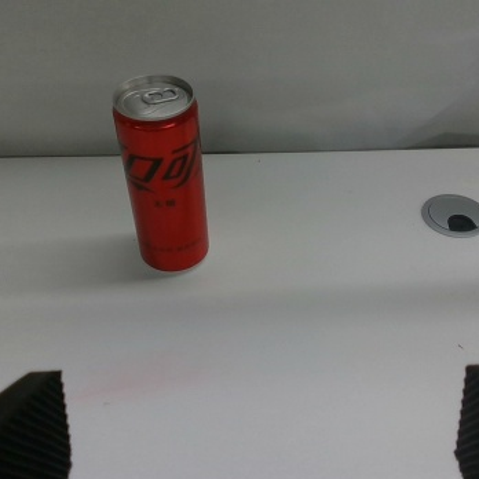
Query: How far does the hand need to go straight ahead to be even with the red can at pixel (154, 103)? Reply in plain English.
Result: 0.316 metres ahead.
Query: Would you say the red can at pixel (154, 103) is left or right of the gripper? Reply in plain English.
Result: From what I can see, left.
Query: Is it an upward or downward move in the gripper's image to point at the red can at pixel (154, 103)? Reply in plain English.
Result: Looks like up.
